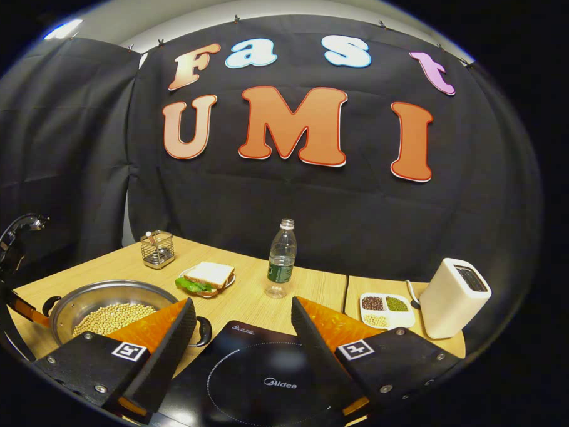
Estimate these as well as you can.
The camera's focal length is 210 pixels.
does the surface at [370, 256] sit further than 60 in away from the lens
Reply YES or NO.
NO

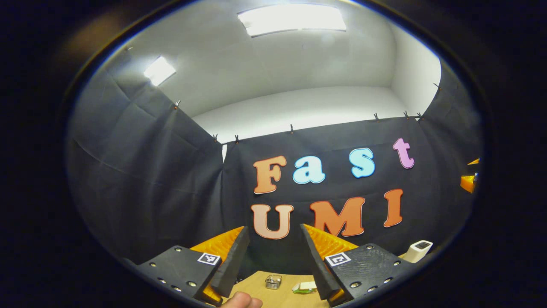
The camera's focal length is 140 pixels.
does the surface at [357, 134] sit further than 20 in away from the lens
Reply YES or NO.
YES

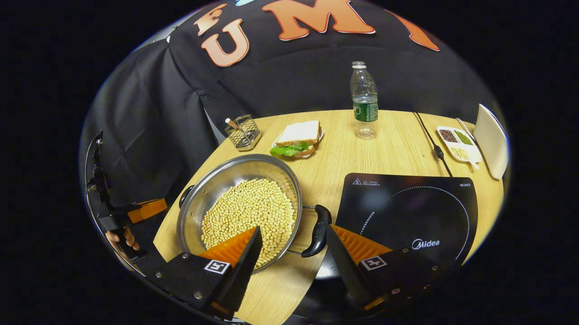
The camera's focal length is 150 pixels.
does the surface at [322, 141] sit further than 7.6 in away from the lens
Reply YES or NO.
YES

